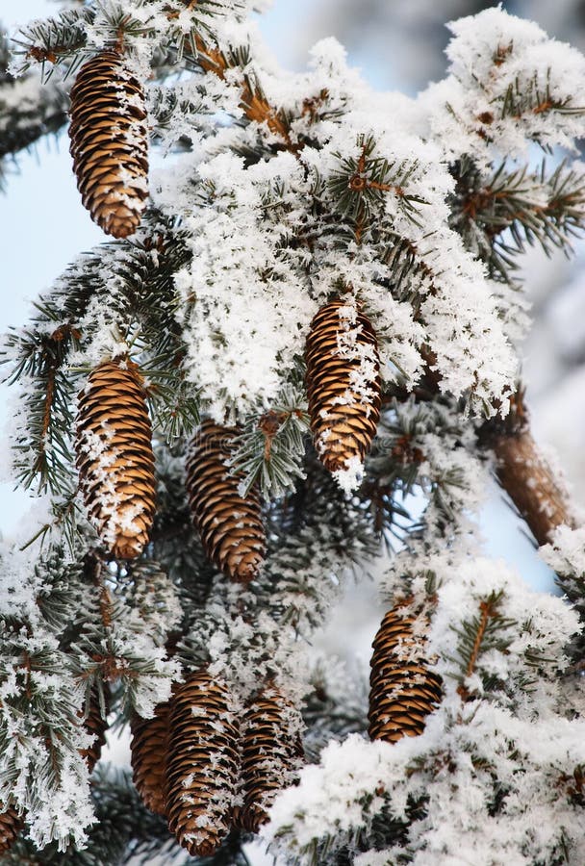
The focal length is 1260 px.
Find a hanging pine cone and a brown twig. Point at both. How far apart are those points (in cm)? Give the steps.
Hanging pine cone: pixel (115, 457), depth: about 65.4 cm
Brown twig: pixel (247, 94), depth: about 72.7 cm
Gap in the image plane: about 21.8 cm
Depth gap = 72.7 - 65.4 = 7.3 cm
Straight-line distance = sqrt(gap in the image plane^2 + depth gap^2) = sqrt(21.8^2 + 7.3^2) = 23.0 cm
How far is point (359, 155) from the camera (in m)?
0.657
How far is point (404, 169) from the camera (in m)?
0.654
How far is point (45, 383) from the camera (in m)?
0.718
